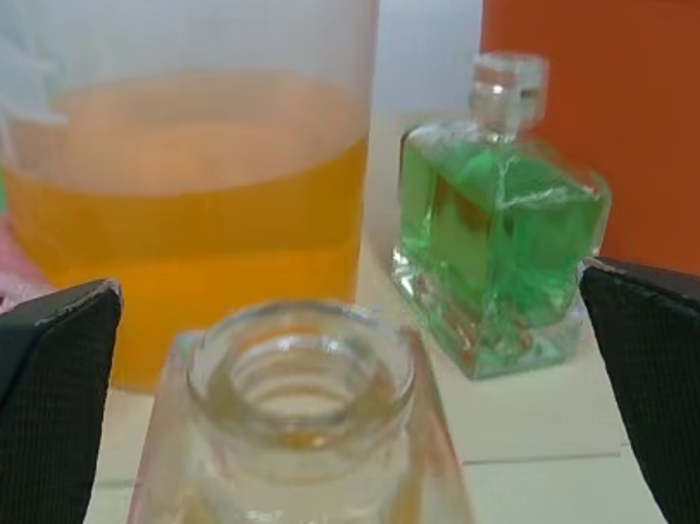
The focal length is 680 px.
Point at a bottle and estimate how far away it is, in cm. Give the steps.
Position in the image: (502, 221)
Edges: (490, 376), (514, 54)
Span in pixels = sqrt((514 - 490)^2 + (376 - 54)^2) = 323 px
True span ≈ 13.3 cm
Depth = focal length * true span / span in pixels = 680 * 13.3 / 323 = 28.0 cm
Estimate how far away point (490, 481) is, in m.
0.235
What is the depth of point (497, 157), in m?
0.275
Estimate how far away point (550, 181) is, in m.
0.266
